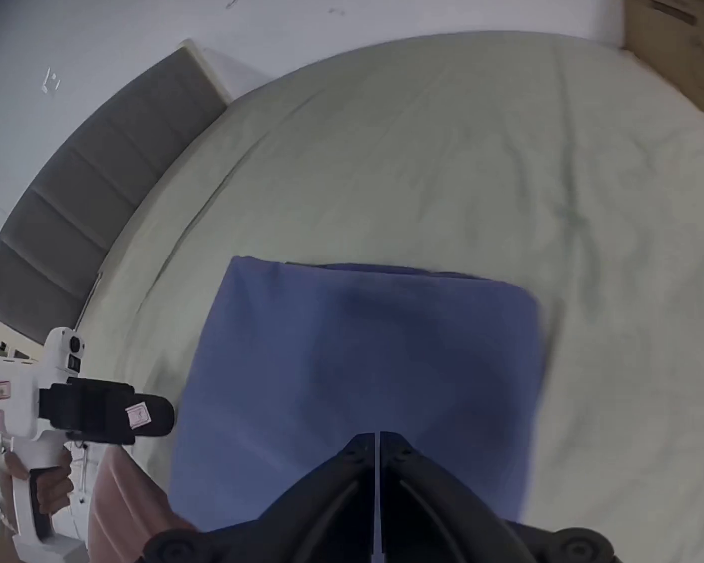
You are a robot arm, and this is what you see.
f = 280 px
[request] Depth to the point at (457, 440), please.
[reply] 12.2 centimetres
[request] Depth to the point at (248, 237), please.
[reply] 30.8 centimetres
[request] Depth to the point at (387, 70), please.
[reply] 49.5 centimetres
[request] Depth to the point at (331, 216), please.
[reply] 26.9 centimetres
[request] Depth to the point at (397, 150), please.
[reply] 29.5 centimetres
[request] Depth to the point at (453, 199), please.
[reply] 22.5 centimetres
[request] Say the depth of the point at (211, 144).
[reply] 65.3 centimetres
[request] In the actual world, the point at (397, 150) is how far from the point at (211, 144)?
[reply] 59.4 centimetres
